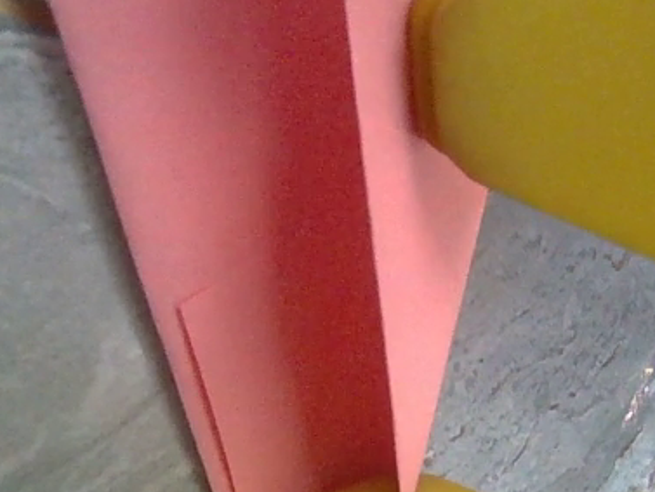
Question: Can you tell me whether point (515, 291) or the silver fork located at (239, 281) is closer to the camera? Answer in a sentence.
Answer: I can't spot any silver fork.

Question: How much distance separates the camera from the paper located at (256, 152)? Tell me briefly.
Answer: Somewhere near 6.6 cm.

